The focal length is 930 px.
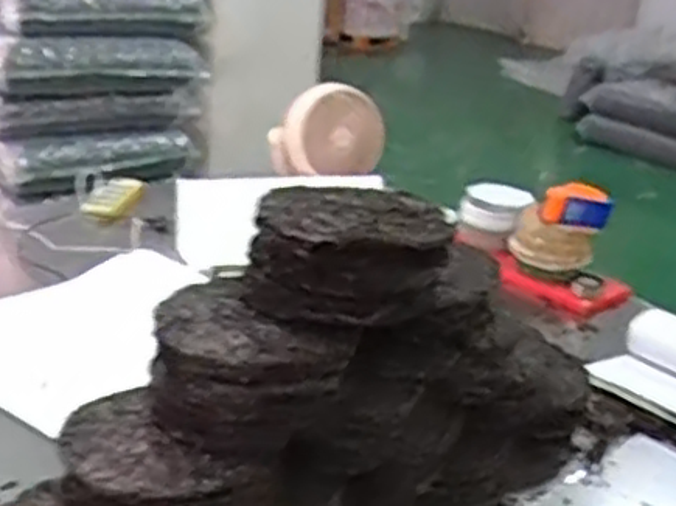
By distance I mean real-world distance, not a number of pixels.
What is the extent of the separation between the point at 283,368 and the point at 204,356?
0.074 m

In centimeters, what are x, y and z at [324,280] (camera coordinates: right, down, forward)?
(-1.4, 2.7, 91.4)

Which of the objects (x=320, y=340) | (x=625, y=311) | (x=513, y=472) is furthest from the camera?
(x=625, y=311)

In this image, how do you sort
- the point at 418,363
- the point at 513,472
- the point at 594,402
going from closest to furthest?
the point at 418,363, the point at 513,472, the point at 594,402

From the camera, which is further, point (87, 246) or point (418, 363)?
point (87, 246)

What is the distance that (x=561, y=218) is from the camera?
1.887 meters

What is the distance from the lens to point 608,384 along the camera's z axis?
5.324ft

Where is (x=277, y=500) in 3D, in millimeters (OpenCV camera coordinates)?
(-58, 238, 890)

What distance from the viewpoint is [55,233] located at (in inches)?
75.22

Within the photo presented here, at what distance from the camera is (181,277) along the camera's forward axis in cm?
178.5

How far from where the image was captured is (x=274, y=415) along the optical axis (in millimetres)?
892

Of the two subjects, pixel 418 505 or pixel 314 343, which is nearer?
pixel 314 343

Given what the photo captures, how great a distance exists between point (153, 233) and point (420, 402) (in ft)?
3.690

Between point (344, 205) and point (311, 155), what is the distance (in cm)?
112.5

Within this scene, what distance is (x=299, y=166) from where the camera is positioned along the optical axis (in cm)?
200.8

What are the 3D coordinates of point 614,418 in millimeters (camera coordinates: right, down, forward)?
(451, 270, 1505)

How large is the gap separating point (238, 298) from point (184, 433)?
0.517ft

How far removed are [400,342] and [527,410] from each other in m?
0.402

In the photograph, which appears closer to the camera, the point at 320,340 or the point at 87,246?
the point at 320,340

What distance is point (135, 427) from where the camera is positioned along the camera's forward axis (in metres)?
0.915

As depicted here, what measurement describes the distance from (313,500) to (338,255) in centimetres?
27.0

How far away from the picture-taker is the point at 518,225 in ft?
6.450

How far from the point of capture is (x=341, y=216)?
974 mm
